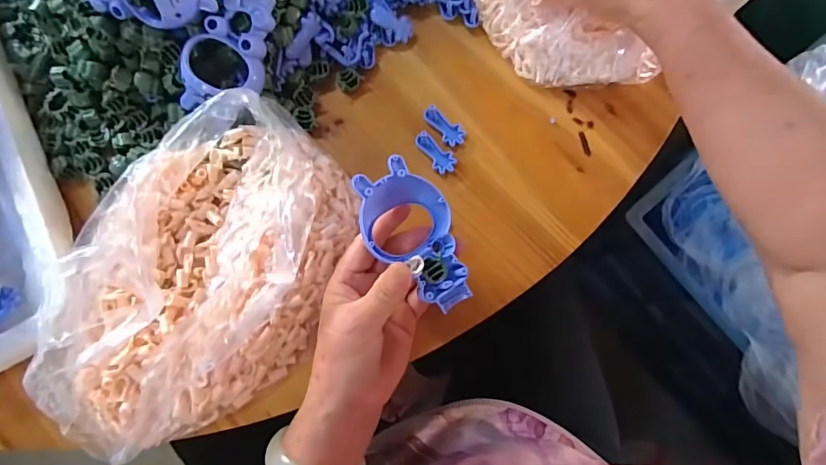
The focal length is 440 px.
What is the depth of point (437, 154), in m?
0.36
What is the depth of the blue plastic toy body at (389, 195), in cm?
29.3
